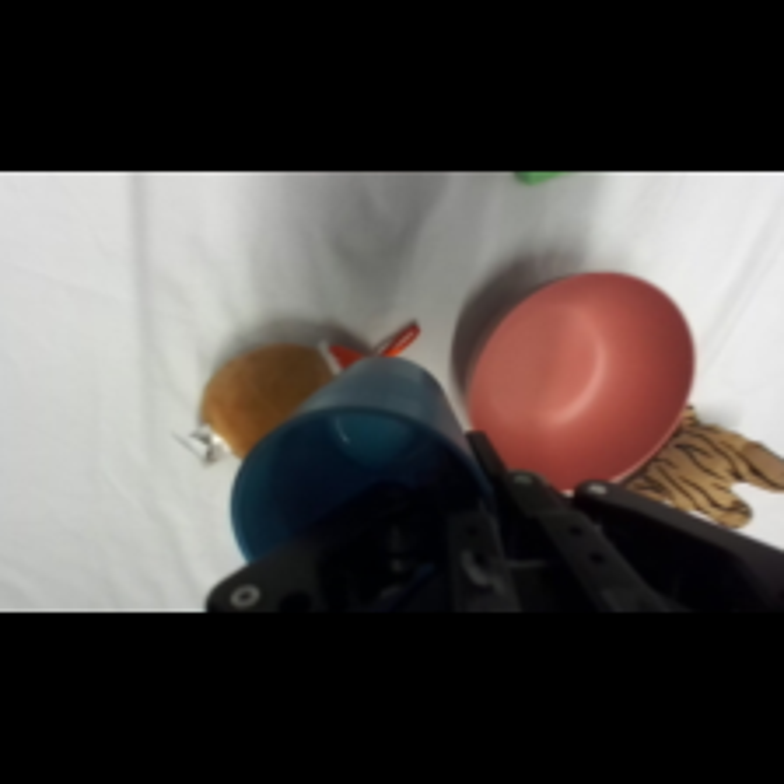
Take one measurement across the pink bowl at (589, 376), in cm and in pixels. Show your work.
Physical size ~ 16.4 cm
Edges: (515, 310), (653, 449)
Size in the image = sqrt((653 - 515)**2 + (449 - 310)**2) = 196 px
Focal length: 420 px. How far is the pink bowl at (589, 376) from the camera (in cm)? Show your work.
Distance = focal length * physical size / size in the image = 420 * 16.4 / 196 = 35.1 cm
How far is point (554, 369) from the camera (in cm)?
36.8
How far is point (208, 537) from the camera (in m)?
0.399
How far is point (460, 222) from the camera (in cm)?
32.2
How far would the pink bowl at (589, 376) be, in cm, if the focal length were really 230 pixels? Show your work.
Distance = focal length * physical size / size in the image = 230 * 16.4 / 196 = 19.2 cm
